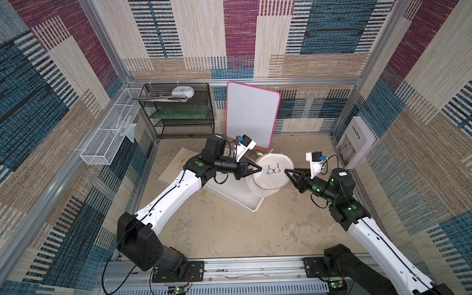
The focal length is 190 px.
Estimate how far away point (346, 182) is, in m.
0.538
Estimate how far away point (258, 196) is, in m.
0.767
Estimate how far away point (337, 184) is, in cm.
55.4
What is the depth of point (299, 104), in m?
1.103
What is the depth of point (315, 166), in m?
0.642
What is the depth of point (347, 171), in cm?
56.7
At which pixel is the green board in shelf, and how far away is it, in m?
(163, 113), 1.005 m
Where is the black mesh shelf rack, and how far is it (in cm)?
(176, 112), 99.8 cm
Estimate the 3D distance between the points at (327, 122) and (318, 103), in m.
0.184
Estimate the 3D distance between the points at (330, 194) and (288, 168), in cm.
16.8
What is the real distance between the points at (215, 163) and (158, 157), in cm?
67.5
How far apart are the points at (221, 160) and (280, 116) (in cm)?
67.9
